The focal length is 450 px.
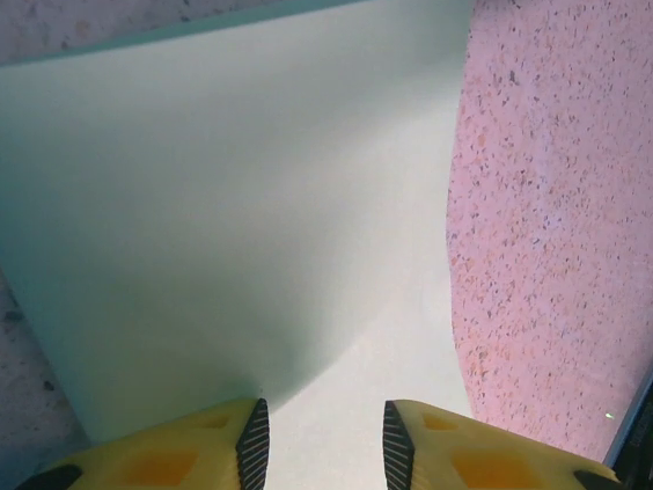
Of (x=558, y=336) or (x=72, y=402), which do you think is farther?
(x=558, y=336)

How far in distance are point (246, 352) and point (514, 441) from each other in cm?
5.2

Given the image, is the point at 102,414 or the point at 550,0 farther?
the point at 550,0

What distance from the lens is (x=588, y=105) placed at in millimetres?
203

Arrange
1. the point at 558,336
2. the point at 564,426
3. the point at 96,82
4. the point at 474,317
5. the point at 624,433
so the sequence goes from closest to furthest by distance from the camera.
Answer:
the point at 96,82 < the point at 474,317 < the point at 558,336 < the point at 564,426 < the point at 624,433

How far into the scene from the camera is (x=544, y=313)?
0.669 feet

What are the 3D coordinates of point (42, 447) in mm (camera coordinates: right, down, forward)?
(-46, 33, 71)

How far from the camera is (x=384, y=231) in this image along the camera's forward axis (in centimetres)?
11.8

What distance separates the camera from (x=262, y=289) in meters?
0.09

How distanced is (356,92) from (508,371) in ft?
0.46

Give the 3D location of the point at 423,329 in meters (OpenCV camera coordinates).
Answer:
(0.030, 0.026, 0.139)

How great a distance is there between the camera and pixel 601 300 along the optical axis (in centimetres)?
25.8

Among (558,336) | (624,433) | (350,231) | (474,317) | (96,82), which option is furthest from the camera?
(624,433)

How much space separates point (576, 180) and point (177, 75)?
190mm

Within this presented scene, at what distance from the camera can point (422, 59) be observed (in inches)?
4.71

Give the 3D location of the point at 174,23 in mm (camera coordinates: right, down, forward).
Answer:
(-26, -37, 76)

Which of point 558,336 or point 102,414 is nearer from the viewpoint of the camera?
point 102,414

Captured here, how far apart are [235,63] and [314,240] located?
0.04 m

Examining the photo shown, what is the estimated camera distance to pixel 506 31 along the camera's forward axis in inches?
5.82

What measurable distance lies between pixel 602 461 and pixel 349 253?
12.66 inches

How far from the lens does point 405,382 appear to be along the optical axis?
13.7 centimetres

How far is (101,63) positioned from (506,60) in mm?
129

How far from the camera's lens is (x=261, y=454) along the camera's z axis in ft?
0.28
